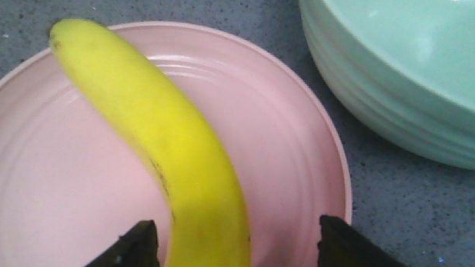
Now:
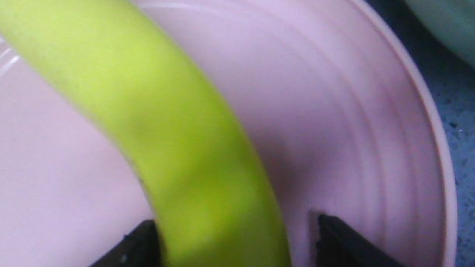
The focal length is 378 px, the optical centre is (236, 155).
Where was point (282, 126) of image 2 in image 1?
[251, 157]
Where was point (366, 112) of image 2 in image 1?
[304, 151]
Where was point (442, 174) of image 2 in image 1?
[345, 188]
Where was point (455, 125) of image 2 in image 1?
[362, 165]
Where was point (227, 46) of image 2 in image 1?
[217, 103]
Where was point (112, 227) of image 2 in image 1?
[130, 216]
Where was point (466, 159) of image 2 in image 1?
[368, 186]
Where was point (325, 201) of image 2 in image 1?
[276, 206]
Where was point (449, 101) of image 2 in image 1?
[359, 149]
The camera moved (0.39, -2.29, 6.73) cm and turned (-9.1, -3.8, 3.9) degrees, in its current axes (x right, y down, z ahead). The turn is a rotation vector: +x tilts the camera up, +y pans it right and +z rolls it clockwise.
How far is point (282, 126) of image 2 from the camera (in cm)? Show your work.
Same point in image 1: (251, 157)
Lens distortion: small
Corrected for the turn = (251, 157) rotated by (9.1, 3.8, -3.9) degrees = (275, 94)
Disparity in y = 94 - 126 = -32 px
Pixels from centre = 94 - 155 = -61 px
Depth = (focal length * move down - pixels from centre * move ahead) / disparity = (378 * (-2.29) - (-61) * 6.73) / (-32) = (-865.62 - (-410.53)) / (-32) = -455.09 / (-32) = 14.2 cm
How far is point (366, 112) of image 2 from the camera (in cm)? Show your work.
Same point in image 1: (304, 151)
Lens distortion: small
Corrected for the turn = (304, 151) rotated by (9.1, 3.8, -3.9) degrees = (329, 84)
Disparity in x = 329 - 366 = -37 px
Pixels from centre = 329 - 236 = 93 px
Depth = (focal length * move right - pixels from centre * move ahead) / disparity = (378 * 0.39 - 93 * 6.73) / (-37) = (147.42 - 625.89) / (-37) = -478.47 / (-37) = 12.9 cm
